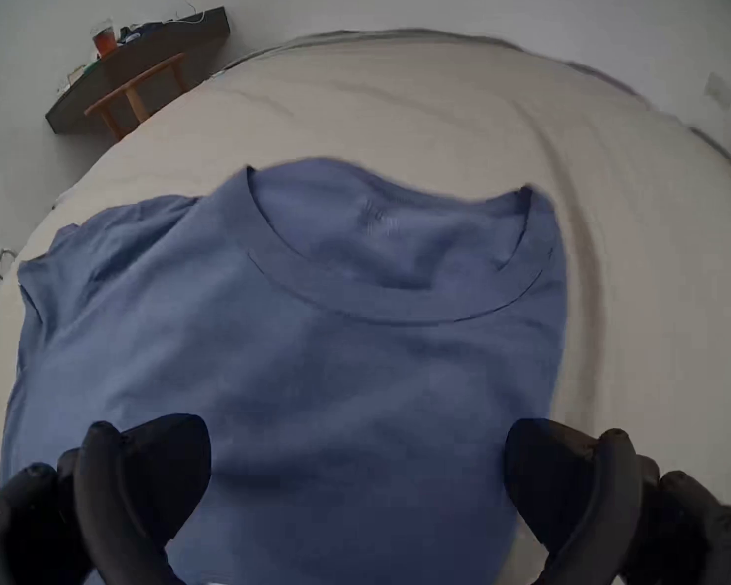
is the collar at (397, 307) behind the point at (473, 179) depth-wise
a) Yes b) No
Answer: b)
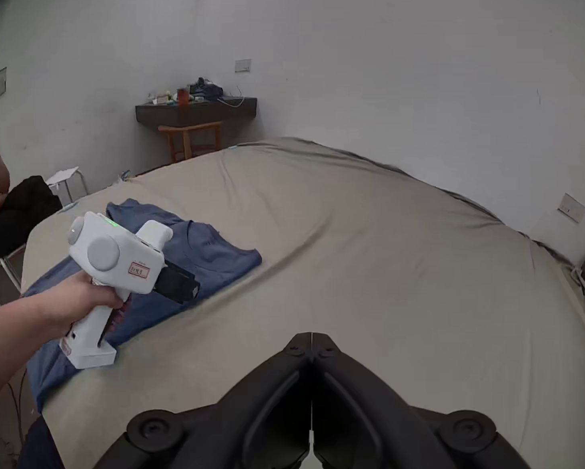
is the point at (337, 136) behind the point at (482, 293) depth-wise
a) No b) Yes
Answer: b)
